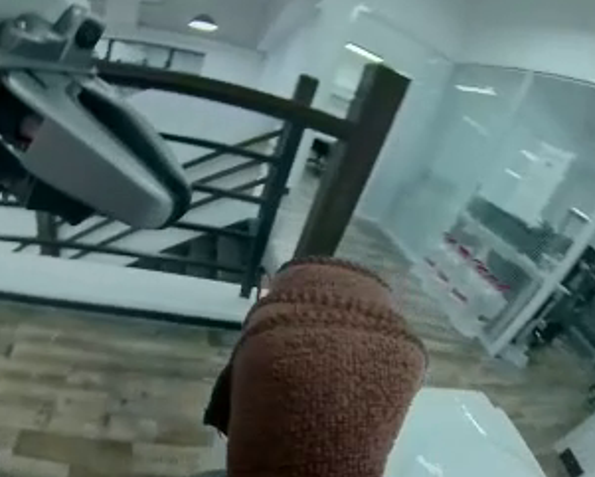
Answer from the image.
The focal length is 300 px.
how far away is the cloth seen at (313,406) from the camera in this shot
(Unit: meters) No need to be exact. 0.07 m
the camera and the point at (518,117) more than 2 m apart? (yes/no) yes
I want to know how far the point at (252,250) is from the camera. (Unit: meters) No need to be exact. 1.37 m
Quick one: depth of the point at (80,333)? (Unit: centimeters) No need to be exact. 107 cm
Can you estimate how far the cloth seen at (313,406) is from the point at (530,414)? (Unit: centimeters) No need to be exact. 259 cm
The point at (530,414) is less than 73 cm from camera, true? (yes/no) no
